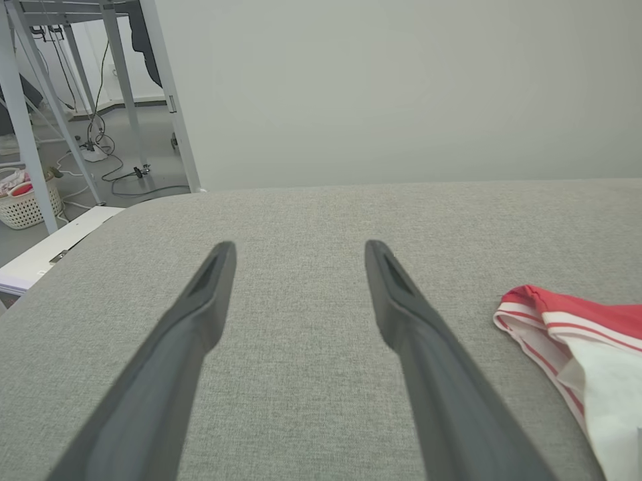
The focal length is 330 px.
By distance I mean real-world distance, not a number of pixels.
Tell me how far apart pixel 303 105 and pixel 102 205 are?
109.3 cm

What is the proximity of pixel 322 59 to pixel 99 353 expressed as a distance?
566 mm

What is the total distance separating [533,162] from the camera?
664 millimetres

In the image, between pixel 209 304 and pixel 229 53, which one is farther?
pixel 229 53

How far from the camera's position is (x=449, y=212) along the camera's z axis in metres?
0.384

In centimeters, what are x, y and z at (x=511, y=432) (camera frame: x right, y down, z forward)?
(3.3, 3.3, 6.0)

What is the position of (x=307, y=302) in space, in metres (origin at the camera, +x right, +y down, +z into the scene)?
(-0.011, 0.052, 0.274)

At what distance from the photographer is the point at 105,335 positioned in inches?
10.09

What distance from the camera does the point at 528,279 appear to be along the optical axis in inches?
11.27

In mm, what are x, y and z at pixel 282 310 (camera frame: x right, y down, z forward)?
(-31, 58, 268)

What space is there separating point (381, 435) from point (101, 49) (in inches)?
126.01

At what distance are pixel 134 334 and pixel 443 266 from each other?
0.890 ft

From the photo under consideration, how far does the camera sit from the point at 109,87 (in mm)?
2524

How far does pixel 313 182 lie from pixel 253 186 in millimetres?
139

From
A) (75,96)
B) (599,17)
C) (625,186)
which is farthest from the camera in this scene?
(75,96)

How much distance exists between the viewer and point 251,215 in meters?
0.399

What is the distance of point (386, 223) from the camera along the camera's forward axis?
1.199 feet

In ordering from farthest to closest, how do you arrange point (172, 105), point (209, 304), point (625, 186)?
point (172, 105), point (625, 186), point (209, 304)

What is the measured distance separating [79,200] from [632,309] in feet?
5.447

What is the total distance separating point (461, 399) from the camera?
0.065 metres

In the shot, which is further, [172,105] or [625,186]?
[172,105]

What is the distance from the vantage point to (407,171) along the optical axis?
2.276ft

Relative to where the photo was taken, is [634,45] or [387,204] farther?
[634,45]
